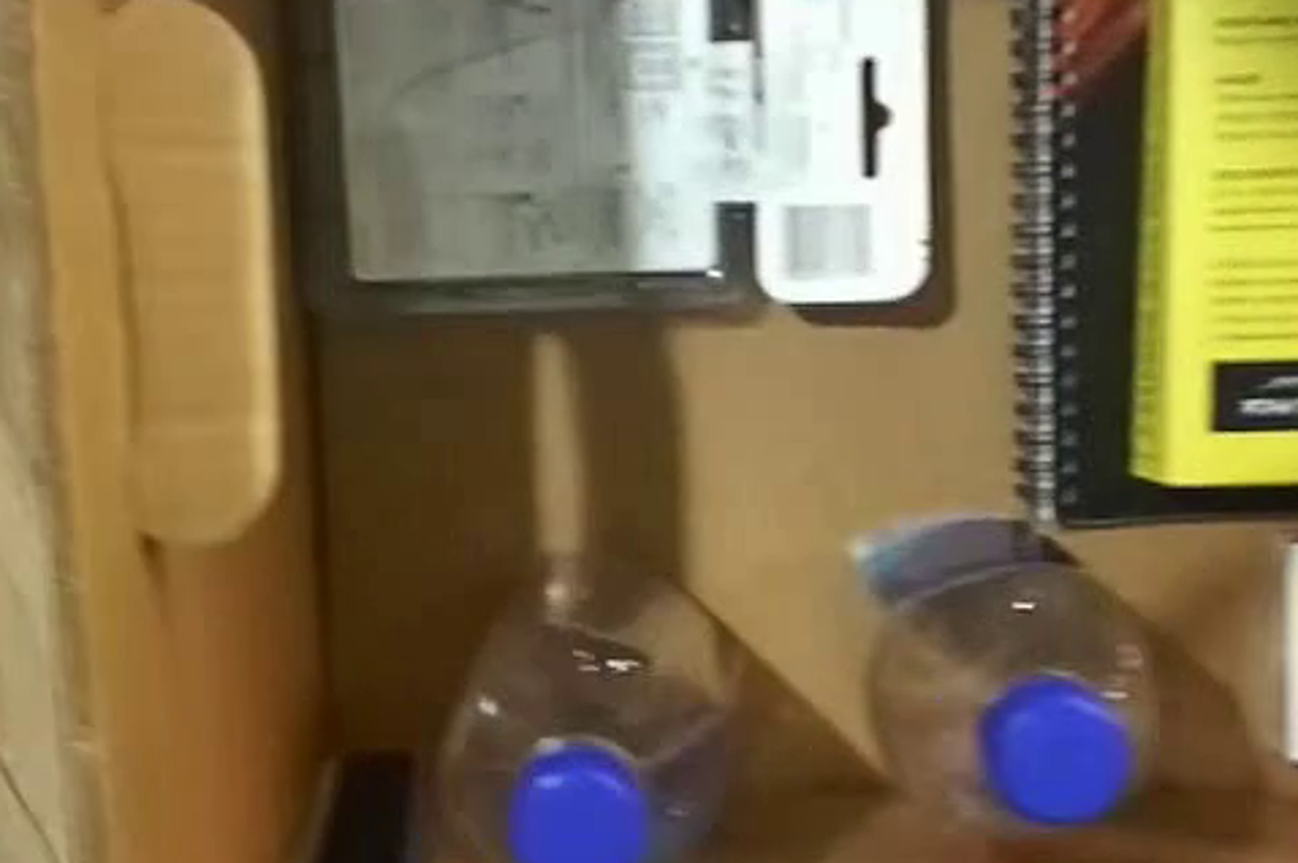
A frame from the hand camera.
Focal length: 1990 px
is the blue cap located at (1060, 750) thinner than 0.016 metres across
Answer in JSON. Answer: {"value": false}
